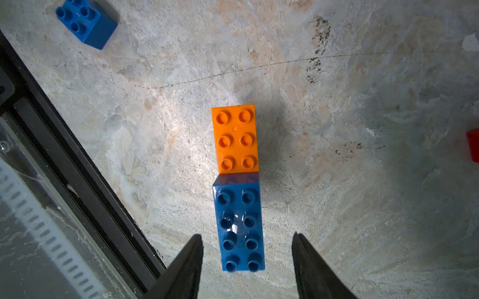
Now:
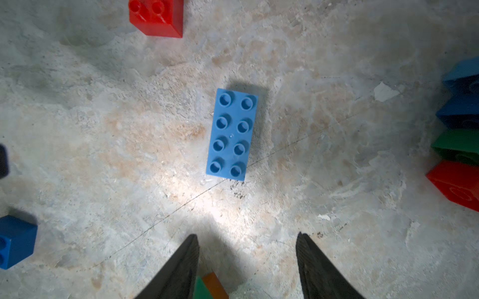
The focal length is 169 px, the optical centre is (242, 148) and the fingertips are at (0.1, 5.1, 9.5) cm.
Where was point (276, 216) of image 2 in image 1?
[332, 113]
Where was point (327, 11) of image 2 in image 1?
out of view
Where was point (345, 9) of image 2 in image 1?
out of view
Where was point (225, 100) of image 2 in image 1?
out of view
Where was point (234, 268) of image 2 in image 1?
[275, 145]
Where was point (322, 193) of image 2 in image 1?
[378, 110]
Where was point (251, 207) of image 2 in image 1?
[315, 95]
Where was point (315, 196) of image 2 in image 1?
[372, 110]
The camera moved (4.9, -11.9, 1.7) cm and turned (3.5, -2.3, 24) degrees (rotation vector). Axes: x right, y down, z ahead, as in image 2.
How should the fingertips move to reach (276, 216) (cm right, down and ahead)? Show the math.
In image 1: (332, 113)
Lens distortion: small
Without the rotation = (332, 113) rotated by (-3.5, 2.3, -24) degrees = (319, 88)
Disparity in y = 88 - 216 = -128 px
Pixels from centre = 88 - 148 = -60 px
Depth = (focal length * move down - pixels from centre * move ahead) / disparity = (169 * (-11.9) - (-60) * 1.7) / (-128) = (-2011.1 - (-102)) / (-128) = -1909.1 / (-128) = 14.9 cm
Right of the camera ~ 3.0 cm
Down from the camera ~ 5.7 cm
Offset = (right, down, depth) - fingertips = (3.0, 5.7, 14.9) - (0.1, 5.1, 9.5) = (2.9, 0.6, 5.4) cm
Would closing now pinch that exact spot? no
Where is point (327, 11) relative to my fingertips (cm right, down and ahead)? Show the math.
In image 1: out of view, so can't triangulate
Depth ~ 13.4 cm
Right of the camera ~ 6.7 cm
Down from the camera ~ -10.2 cm
Offset = (right, down, depth) - fingertips = (6.7, -10.2, 13.4) - (0.1, 5.1, 9.5) = (6.6, -15.3, 3.9) cm
Would closing now pinch that exact spot? no
